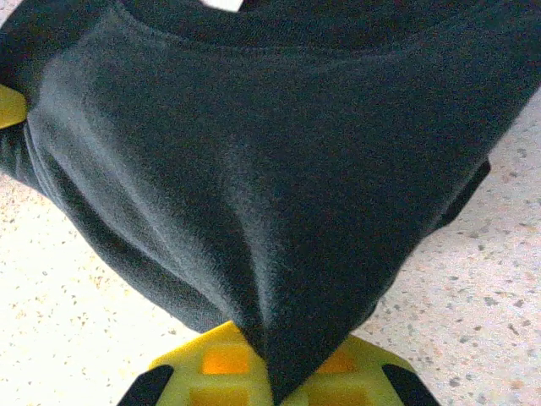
Quick one: depth of point x=346, y=146?
A: 0.23 metres
B: 0.13 metres
C: 0.40 metres

B

Estimate the camera's range to point x=238, y=205.
A: 0.24 metres
B: 0.96 metres
C: 0.12 metres
D: 0.48 metres

C

Tell me how far it is between point x=478, y=234 and point x=66, y=173.
A: 0.42 metres
B: 0.20 metres

B

Point x=238, y=205 from point x=363, y=175, distance?
A: 0.05 metres
B: 0.03 metres

A

If I'm looking through this camera, how far away is point x=403, y=296?
A: 0.22 metres
B: 0.14 metres

B

how far away is point x=363, y=175 from the camera in this shot
A: 0.07 metres
B: 0.03 metres
C: 0.13 metres

C

